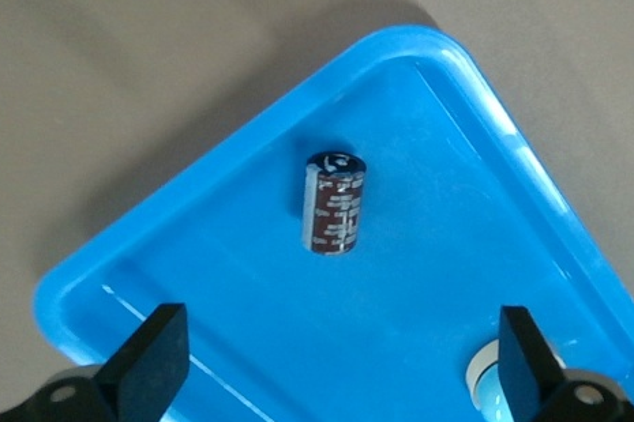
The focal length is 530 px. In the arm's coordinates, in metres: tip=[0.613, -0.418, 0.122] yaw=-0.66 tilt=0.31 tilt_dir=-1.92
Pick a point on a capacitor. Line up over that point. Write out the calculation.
Capacitor: at (334, 173)
Spot straight below the gripper: (334, 191)
Error right in the image: about 0.000 m
Error up in the image: about 0.008 m
Image right, in the arm's axes = (cos(yaw), sin(yaw)) = (cos(-0.66), sin(-0.66)) = (0.790, -0.613)
Image up, in the arm's axes = (-sin(yaw), cos(yaw)) = (0.613, 0.790)
Move = error right * image right + error up * image up = 0.000 * (0.790, -0.613) + 0.008 * (0.613, 0.790) = (0.005, 0.006) m
Goal = tip + move = (0.613, -0.418) + (0.005, 0.006) = (0.618, -0.412) m
Distance to move = sqrt(0.005^2 + 0.006^2) = 0.008 m
Lined up before the move (within 0.02 m)? 0.008 < 0.02, so yes
